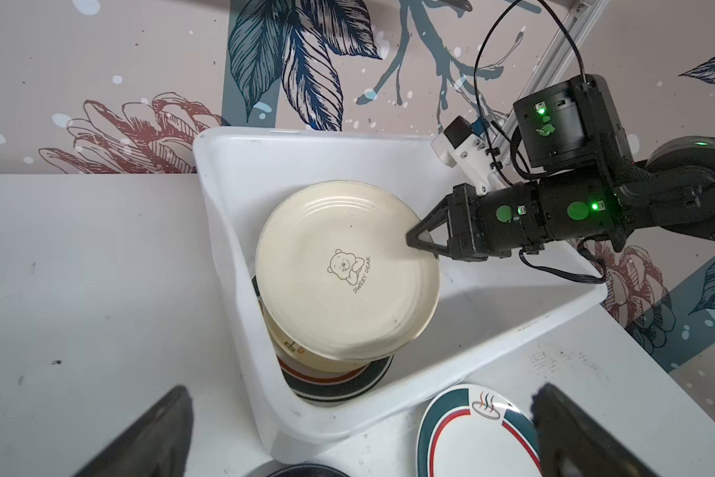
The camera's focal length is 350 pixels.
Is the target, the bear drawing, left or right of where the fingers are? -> Left.
